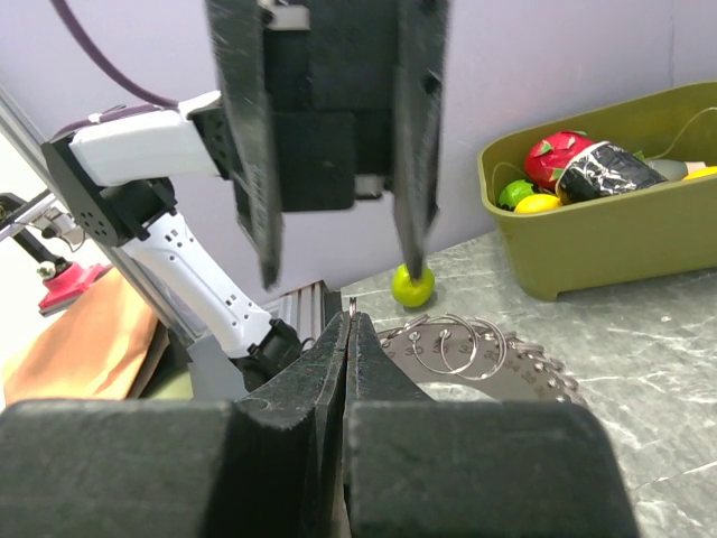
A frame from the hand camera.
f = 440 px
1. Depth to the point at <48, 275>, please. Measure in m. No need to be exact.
It's 1.29 meters away.
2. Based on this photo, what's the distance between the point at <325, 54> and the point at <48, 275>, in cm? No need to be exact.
Around 144 centimeters, point to point.
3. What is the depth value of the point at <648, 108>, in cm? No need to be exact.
I'd estimate 69 centimeters.
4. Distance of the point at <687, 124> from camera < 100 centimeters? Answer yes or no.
yes
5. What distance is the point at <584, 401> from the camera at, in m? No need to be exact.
Estimated at 0.51 meters.
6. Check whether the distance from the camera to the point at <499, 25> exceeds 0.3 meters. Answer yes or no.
yes
